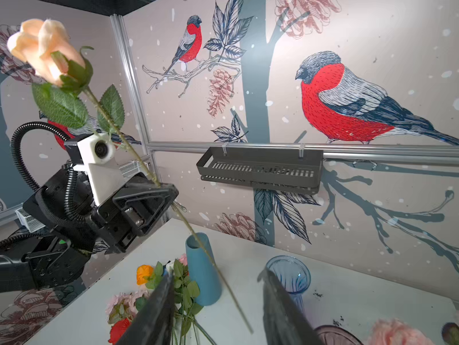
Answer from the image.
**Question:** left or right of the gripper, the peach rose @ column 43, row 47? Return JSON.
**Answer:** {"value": "left"}

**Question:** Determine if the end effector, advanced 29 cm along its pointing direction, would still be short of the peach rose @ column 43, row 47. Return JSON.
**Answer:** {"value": false}

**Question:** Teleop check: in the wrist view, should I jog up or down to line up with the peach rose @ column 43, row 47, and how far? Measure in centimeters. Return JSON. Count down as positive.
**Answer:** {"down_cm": -10.0}

